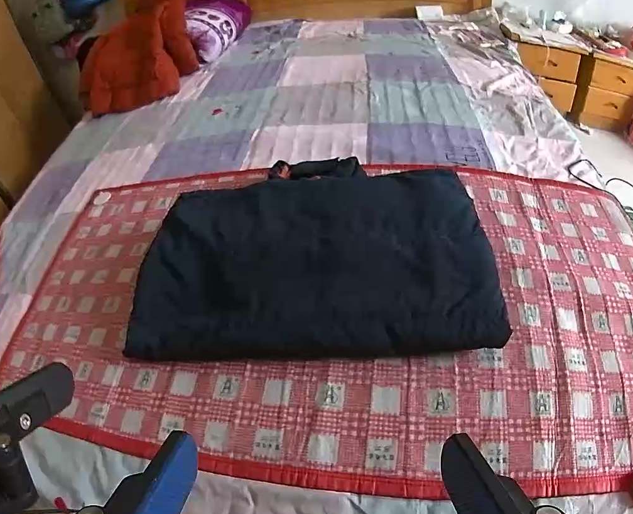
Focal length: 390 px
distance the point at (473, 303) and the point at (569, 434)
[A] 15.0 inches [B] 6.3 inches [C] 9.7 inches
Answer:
[C]
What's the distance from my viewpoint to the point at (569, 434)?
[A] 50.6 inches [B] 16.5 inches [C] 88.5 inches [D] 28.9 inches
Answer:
[B]
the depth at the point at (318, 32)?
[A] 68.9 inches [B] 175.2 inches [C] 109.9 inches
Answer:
[A]
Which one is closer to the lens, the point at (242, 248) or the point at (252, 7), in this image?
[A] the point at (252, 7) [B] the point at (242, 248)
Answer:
[B]
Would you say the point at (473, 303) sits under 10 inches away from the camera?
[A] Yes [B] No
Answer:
[B]
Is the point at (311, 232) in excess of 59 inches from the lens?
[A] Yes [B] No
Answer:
[B]
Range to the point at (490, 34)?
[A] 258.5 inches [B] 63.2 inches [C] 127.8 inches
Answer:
[B]
